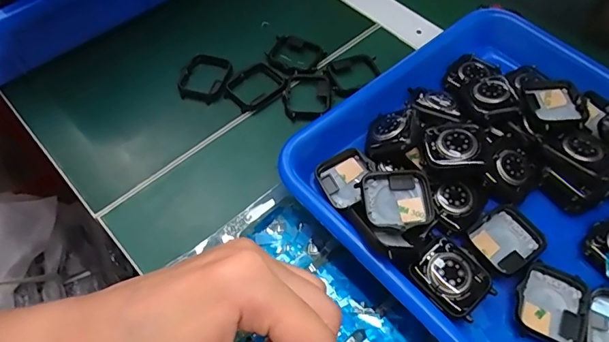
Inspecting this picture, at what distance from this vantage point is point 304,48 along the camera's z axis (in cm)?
38.2

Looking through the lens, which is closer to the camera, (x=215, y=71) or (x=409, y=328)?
(x=409, y=328)

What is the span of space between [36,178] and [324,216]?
1322 millimetres

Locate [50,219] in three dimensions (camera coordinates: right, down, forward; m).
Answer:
(-0.454, 0.087, 0.778)

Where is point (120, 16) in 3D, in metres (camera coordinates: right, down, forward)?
(-0.167, -0.141, 0.395)

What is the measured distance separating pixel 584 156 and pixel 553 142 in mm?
21

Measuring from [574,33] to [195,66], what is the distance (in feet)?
3.566

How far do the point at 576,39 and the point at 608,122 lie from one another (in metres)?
0.979

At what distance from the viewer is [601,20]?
3.447 feet

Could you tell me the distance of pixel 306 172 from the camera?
29.3cm

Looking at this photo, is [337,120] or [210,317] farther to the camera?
[337,120]

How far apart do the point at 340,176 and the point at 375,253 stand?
0.069 metres

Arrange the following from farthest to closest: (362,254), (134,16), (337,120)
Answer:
(134,16) > (337,120) > (362,254)

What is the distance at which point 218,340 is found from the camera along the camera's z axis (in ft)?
0.496

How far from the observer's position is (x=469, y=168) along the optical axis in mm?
283

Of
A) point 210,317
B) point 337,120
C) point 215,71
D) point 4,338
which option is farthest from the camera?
point 215,71

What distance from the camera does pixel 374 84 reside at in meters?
0.314

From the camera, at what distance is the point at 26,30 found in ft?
1.105

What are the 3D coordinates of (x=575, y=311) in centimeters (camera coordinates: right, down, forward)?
(15.6, 8.1, 25.0)

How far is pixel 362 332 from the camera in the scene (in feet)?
0.839

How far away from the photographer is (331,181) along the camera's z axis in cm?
29.6

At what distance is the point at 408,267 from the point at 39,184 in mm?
1367

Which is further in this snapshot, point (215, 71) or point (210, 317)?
point (215, 71)
